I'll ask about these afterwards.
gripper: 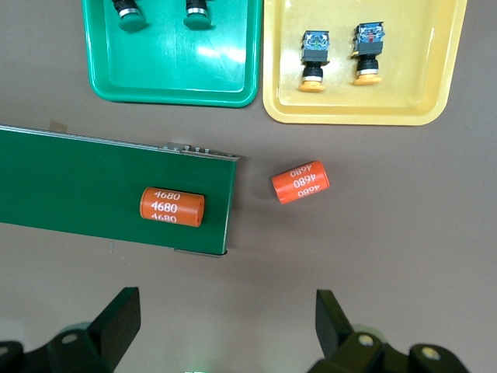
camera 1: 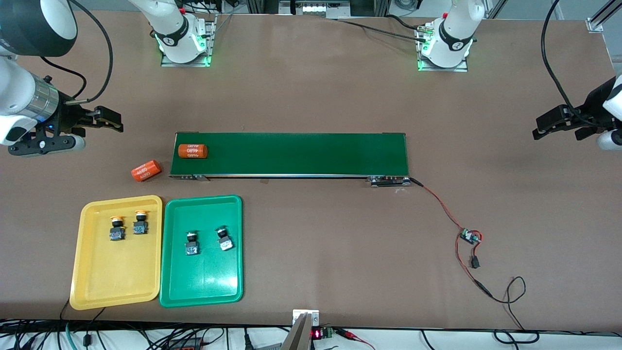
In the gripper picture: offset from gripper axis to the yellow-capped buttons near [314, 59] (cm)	10.3 to the right / 20.7 up
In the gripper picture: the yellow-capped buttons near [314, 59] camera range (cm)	41.6
